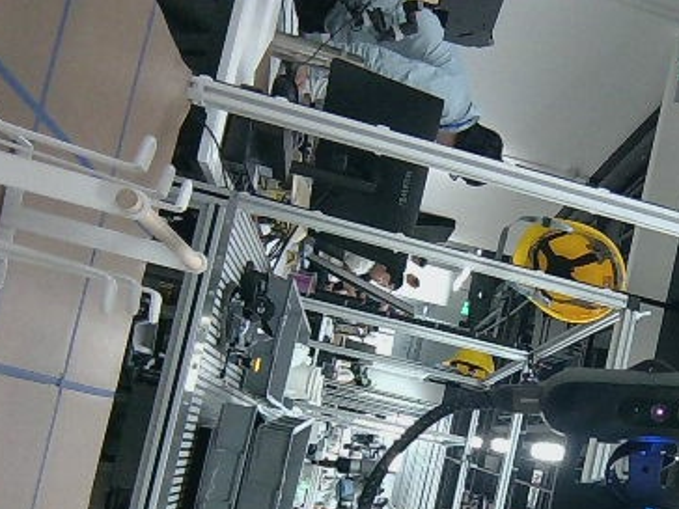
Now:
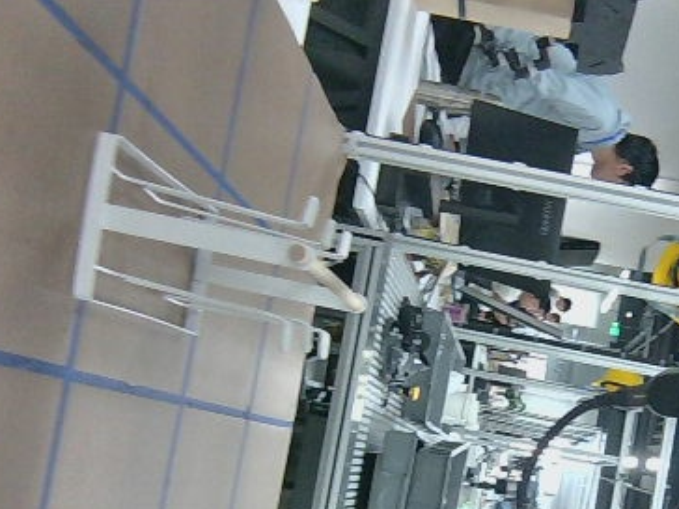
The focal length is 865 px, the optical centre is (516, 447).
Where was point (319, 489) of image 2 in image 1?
[145, 464]
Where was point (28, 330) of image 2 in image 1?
out of view
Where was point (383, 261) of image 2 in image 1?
[227, 221]
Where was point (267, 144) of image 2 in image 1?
[95, 74]
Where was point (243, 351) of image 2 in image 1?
[57, 309]
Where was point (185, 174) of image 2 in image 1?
out of view
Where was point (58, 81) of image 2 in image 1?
out of view
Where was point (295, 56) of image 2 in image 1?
out of view
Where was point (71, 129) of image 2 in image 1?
out of view
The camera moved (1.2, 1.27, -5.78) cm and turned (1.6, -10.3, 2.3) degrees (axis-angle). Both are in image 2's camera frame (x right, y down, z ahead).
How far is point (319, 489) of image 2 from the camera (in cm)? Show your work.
In image 1: (145, 464)
Lens distortion: small
Corrected for the turn = (145, 464) rotated by (-1.6, 10.3, -2.3) degrees = (319, 498)
Parallax in y = 498 - 489 = 9 px, too small to triangulate
Depth ≈ 187.2 cm
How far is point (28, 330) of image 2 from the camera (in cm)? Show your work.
In image 1: out of view, so can't triangulate
Depth ≈ 61.4 cm
